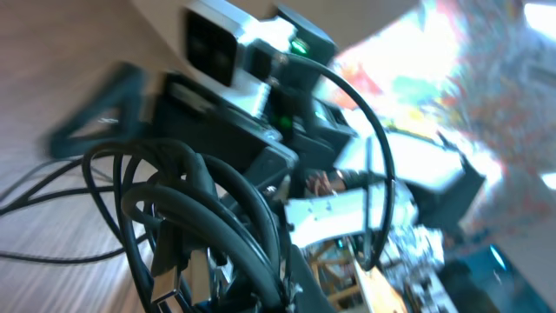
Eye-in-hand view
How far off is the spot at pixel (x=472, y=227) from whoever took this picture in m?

Maybe 3.35 meters.

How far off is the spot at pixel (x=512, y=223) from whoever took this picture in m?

Maybe 3.32 meters.

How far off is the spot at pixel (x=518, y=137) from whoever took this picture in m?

Maybe 2.65 meters.

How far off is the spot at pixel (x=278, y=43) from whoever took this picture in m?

Maybe 0.18 meters.

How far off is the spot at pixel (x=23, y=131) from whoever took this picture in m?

Maybe 0.32 meters.

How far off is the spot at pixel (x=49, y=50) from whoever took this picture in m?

Maybe 0.41 meters.

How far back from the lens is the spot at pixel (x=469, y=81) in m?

Looks like 2.33 meters.

